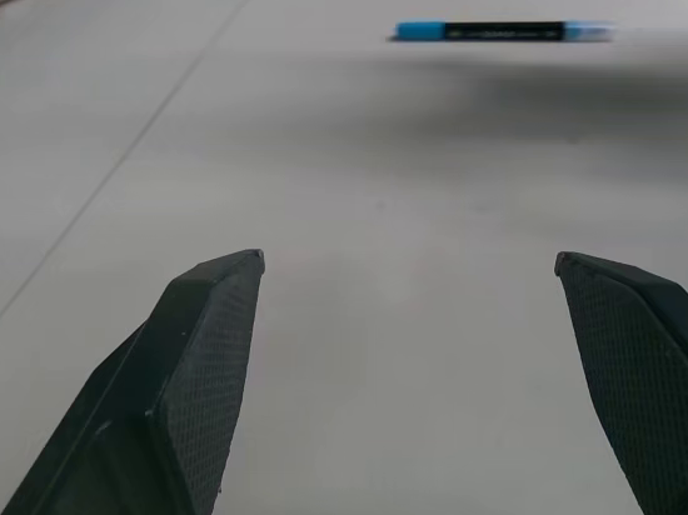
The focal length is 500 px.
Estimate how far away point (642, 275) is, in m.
0.080
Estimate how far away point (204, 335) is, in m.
0.069
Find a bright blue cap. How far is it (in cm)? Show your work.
Pixel: (410, 30)
Endpoints: (395, 31), (443, 31)
Span in pixels = 443 - 395 = 48 px
Real span ~ 3.3 cm
Distance = focal length * real span / span in pixels = 500 * 3.3 / 48 = 34.4 cm
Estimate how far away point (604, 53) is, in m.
0.310
